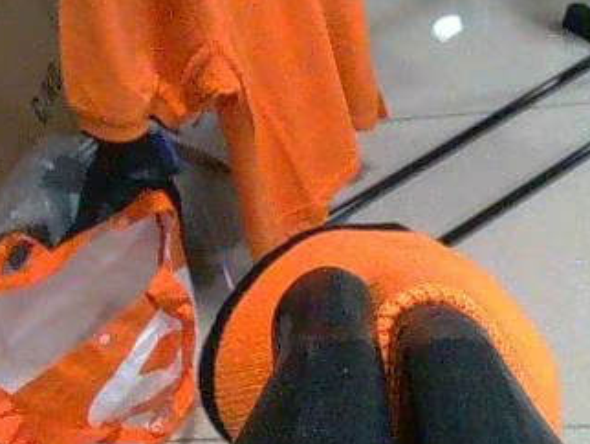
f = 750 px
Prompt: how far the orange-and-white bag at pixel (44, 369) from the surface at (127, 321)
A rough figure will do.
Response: 9 centimetres

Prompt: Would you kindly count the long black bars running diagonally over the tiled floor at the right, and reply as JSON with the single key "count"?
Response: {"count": 2}

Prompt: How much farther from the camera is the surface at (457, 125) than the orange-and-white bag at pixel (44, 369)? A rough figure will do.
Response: 40 centimetres

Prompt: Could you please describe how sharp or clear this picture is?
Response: The picture is rather grainy and soft, with little fine detail.

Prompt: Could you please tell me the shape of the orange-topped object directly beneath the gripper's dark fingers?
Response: It has a rounded, roughly circular shape.

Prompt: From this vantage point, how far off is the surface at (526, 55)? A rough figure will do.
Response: 117 centimetres

